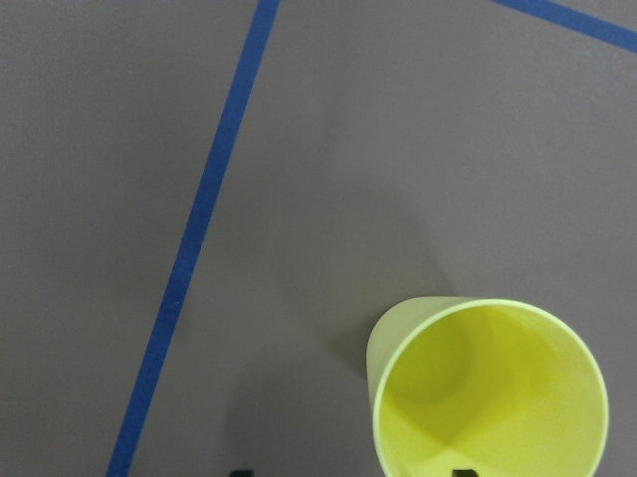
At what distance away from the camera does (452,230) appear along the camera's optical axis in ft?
0.75

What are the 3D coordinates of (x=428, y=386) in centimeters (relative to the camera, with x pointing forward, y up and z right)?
(22.2, -7.0, 5.3)

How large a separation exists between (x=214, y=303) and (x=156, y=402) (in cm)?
5.5

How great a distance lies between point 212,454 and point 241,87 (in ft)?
0.58

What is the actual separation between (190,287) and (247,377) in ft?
0.17

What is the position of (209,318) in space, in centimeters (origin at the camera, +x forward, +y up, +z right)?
(22.3, -3.7, -5.3)

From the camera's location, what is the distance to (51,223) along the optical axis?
0.22 meters

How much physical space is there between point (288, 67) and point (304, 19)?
2.4 centimetres

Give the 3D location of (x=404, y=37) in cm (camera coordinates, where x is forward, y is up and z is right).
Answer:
(22.6, 10.0, 4.2)

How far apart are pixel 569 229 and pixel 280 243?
144mm

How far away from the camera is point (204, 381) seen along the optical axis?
22.4 cm

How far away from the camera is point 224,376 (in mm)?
224

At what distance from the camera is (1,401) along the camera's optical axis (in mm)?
220

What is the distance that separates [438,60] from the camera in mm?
226

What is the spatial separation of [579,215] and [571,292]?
39mm

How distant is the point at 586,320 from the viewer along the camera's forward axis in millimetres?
232

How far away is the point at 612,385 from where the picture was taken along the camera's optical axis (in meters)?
0.23

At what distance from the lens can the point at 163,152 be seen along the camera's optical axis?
221 millimetres
